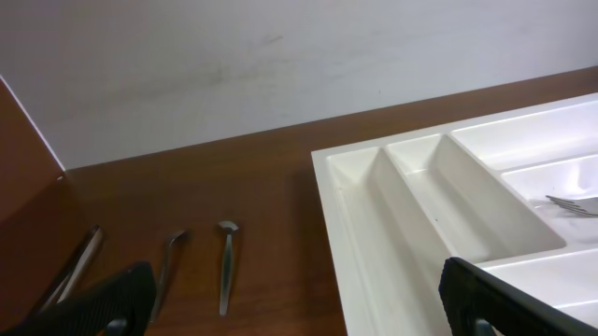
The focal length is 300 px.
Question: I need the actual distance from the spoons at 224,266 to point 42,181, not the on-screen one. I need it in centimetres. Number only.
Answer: 51.8

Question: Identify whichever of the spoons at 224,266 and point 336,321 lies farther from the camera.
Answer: spoons at 224,266

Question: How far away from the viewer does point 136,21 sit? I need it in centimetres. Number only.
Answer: 51.9

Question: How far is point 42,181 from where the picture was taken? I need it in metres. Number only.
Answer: 0.603

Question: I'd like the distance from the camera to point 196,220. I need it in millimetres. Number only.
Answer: 415

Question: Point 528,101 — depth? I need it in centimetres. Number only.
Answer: 51.9

